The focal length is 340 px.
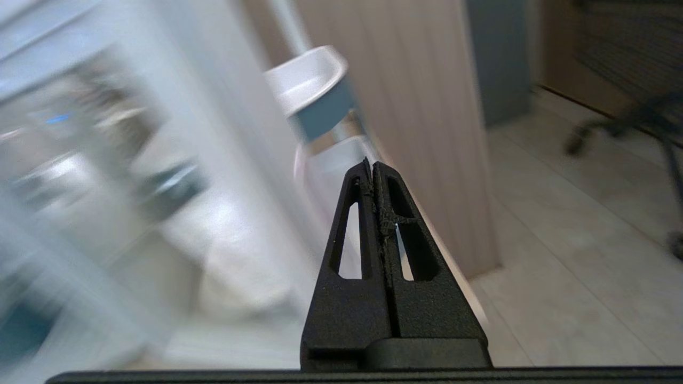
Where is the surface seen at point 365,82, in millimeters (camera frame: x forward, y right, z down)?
(933, 60, -291)

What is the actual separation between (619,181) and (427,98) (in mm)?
1157

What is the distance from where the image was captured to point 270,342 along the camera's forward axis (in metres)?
0.432

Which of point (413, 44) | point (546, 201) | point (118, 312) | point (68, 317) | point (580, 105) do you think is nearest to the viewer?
point (118, 312)

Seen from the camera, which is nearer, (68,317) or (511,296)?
(68,317)

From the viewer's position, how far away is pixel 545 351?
1166mm

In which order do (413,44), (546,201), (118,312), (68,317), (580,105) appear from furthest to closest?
(580,105) → (546,201) → (413,44) → (68,317) → (118,312)

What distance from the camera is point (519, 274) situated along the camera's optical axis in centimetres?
139.3

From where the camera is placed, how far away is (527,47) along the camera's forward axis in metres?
1.966

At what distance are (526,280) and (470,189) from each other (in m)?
0.481

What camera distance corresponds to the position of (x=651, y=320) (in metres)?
1.130

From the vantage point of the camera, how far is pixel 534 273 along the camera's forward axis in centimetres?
137.6

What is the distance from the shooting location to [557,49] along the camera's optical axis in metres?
2.045

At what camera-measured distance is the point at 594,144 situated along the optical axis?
1743 millimetres

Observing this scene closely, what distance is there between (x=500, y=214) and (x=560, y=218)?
0.239 metres

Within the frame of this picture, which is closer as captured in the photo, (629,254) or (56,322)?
(56,322)

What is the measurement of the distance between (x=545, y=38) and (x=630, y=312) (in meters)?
1.643

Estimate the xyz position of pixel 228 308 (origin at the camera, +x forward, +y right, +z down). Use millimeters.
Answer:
(491, -162, 164)

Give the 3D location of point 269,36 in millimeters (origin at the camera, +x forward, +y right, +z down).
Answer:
(790, -167, -353)

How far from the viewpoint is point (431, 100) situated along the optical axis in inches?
39.21

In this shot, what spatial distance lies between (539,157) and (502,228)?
0.517 m

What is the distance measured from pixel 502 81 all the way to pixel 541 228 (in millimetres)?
976
